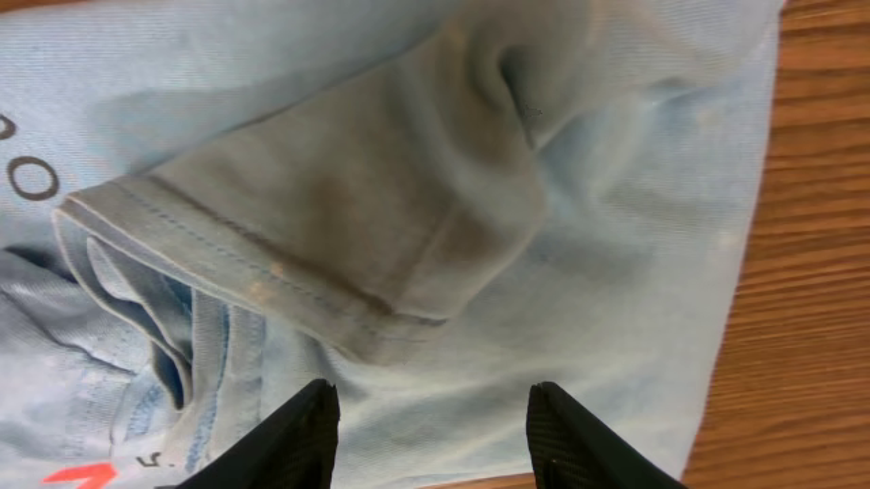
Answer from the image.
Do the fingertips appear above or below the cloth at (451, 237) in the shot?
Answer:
Below.
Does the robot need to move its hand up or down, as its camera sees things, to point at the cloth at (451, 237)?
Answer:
Up.
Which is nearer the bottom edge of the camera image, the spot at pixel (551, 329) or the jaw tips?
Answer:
The jaw tips.
